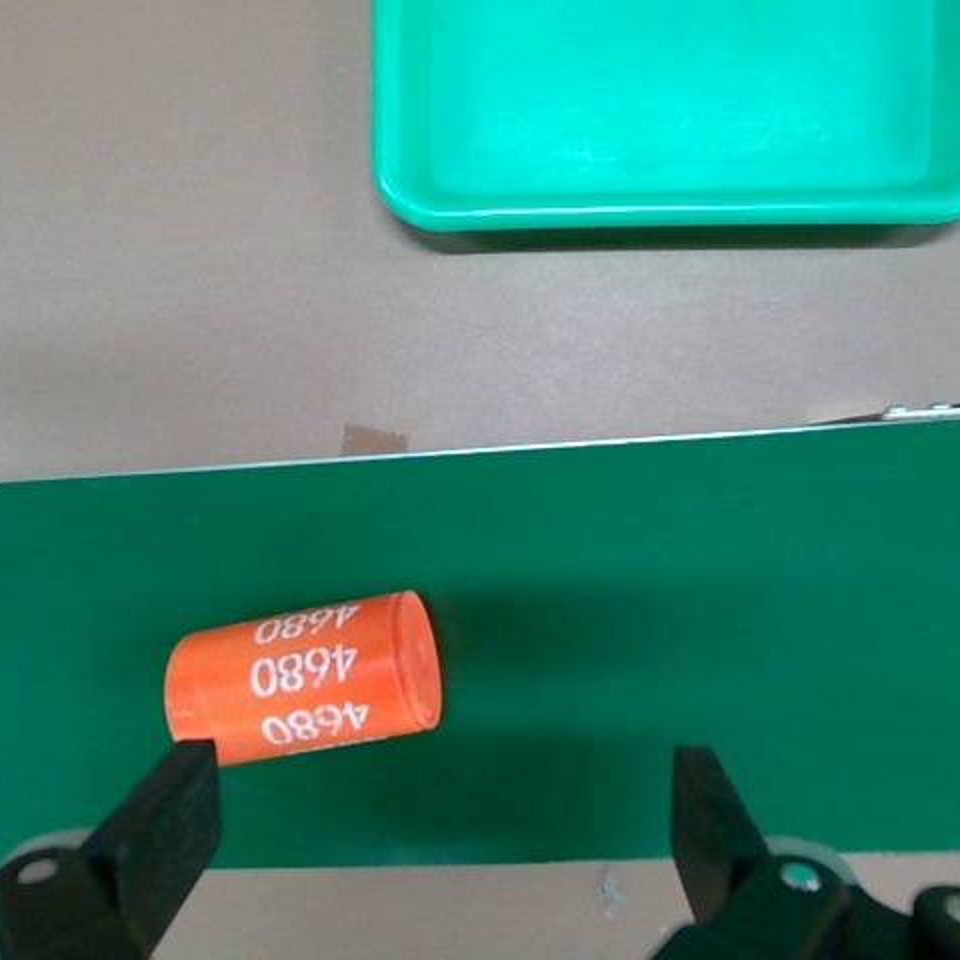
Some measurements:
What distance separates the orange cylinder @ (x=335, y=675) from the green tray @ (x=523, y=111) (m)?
about 0.250m
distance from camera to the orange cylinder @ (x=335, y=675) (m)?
about 0.225m
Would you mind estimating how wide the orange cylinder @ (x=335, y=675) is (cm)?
about 4.1cm
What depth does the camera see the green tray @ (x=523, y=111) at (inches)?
about 13.2in
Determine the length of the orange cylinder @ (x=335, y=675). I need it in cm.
about 8.3cm
